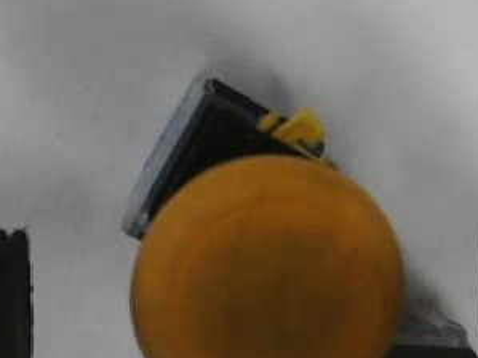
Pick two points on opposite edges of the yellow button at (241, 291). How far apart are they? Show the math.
Physical span ~ 3.8 cm
Edge pixels: (131, 291), (402, 291)
Span in the image = 402 - 131 = 271 px
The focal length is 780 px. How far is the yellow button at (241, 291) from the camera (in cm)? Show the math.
Depth = focal length * physical span / span in the image = 780 * 3.8 / 271 = 10.9 cm
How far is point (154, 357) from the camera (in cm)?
10.7
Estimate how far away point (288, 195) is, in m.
0.106
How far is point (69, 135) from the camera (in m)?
0.175
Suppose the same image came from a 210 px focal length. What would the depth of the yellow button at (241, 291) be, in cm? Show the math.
Depth = focal length * physical span / span in the image = 210 * 3.8 / 271 = 2.9 cm
